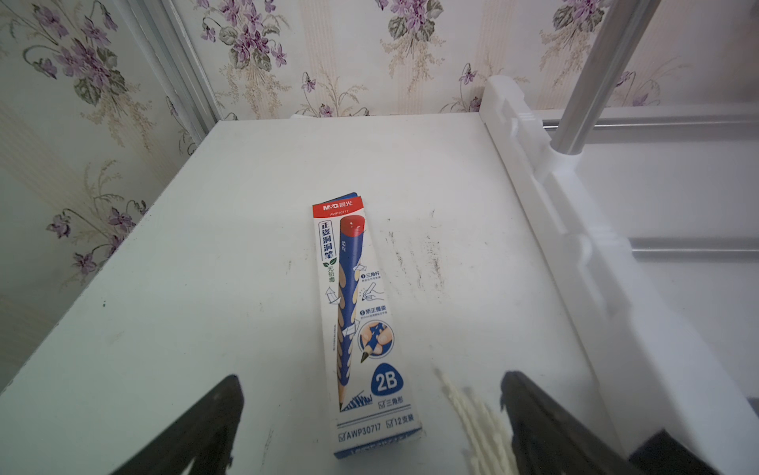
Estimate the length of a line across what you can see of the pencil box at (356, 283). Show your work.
True size ≈ 18.1 cm
Opposite edges: (345, 195), (377, 446)
Size in pixels = √((377 - 345)² + (446 - 195)²) = 253 px
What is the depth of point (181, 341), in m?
0.188
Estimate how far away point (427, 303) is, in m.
0.196
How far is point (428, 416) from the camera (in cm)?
15.2
